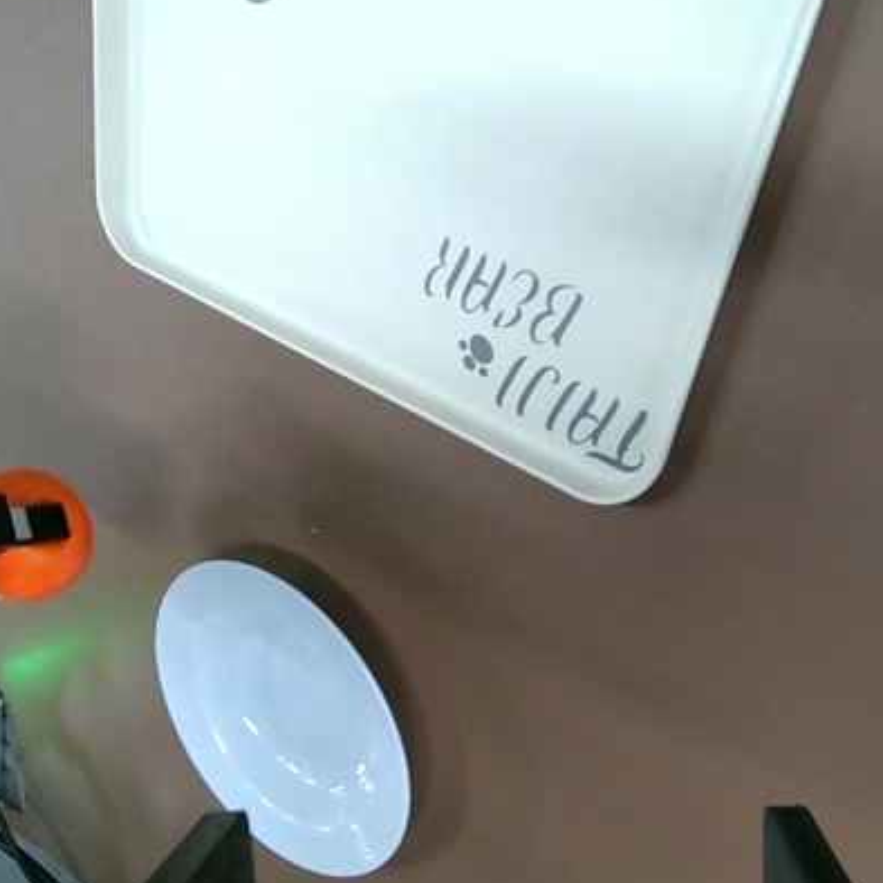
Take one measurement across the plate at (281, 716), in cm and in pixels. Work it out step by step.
Physical span ≈ 21.6 cm
Edge pixels: (181, 577), (384, 861)
Apparent span = √((384 - 181)² + (861 - 577)²) = 349 px
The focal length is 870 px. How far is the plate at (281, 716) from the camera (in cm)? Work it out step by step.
Distance from the camera = focal length · physical span / apparent span = 870 · 21.6 / 349 = 53.8 cm
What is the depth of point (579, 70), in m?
0.344
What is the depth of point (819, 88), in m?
0.303
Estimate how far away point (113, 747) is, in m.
0.745
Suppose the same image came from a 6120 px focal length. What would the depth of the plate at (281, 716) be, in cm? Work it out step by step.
Distance from the camera = focal length · physical span / apparent span = 6120 · 21.6 / 349 = 378.8 cm
